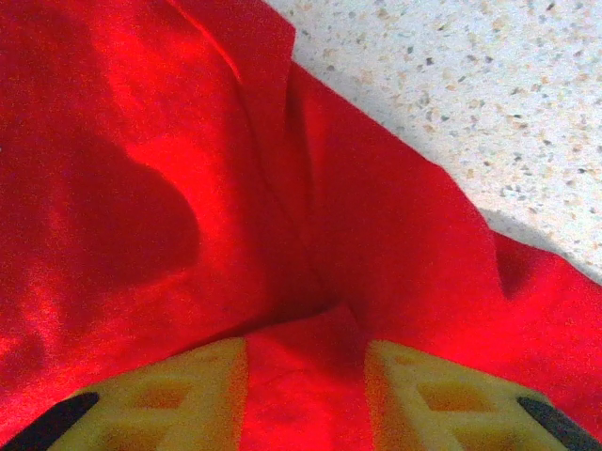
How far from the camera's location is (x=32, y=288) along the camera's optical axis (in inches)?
3.24

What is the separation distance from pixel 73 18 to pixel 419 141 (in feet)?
0.329

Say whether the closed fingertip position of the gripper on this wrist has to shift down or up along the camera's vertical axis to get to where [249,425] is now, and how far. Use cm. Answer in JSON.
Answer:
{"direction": "down", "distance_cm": 2.2}

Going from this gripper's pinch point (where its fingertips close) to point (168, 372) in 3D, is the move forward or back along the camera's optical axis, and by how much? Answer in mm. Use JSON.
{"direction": "back", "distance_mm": 21}

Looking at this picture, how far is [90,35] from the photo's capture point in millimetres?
78

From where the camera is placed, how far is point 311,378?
0.334 ft

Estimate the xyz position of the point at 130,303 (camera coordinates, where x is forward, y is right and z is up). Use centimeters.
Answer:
(8.9, -4.2, -1.9)

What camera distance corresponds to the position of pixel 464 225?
0.102 metres

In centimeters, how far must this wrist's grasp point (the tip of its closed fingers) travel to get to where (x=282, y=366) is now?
1.2

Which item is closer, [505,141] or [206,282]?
[206,282]

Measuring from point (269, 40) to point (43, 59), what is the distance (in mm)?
49

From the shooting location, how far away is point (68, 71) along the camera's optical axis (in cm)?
7.7

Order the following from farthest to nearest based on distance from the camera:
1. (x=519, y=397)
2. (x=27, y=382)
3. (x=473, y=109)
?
(x=473, y=109), (x=27, y=382), (x=519, y=397)

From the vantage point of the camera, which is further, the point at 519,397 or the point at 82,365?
the point at 82,365

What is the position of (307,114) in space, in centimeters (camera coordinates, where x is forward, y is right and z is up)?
(9.3, 0.2, 2.8)

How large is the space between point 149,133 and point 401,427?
7.9 cm

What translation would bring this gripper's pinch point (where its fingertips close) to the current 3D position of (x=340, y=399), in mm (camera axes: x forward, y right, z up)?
(9, 10, -15)

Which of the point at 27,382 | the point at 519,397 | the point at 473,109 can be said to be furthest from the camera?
the point at 473,109

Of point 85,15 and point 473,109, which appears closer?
point 85,15

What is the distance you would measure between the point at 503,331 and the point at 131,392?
101 millimetres

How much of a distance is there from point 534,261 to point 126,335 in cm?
12.1

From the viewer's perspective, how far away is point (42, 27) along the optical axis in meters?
0.075

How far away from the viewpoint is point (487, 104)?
0.123m

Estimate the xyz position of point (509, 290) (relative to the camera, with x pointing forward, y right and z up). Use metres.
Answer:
(0.106, 0.061, -0.019)

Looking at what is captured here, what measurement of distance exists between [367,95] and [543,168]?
6.6 cm

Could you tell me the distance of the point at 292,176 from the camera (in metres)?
0.096

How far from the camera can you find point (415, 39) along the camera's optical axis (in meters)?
0.120
